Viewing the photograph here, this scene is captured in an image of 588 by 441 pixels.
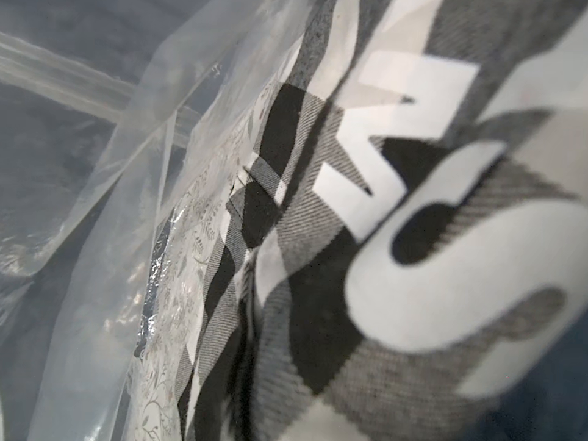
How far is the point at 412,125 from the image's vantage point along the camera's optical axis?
0.213 feet

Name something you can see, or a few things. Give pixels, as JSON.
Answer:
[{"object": "shirt", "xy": [419, 236]}]

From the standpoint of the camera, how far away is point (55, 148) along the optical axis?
0.570 meters

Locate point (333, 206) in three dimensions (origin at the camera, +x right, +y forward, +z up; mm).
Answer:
(7, 75, 2)

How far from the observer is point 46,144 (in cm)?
56.6

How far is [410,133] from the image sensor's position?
0.065 meters

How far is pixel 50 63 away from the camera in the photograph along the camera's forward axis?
0.573m

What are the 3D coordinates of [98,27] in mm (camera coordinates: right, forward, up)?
(-248, 517, 228)

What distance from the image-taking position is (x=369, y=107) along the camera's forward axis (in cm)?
7.2

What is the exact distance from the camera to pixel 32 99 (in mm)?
568

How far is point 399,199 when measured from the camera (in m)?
0.064
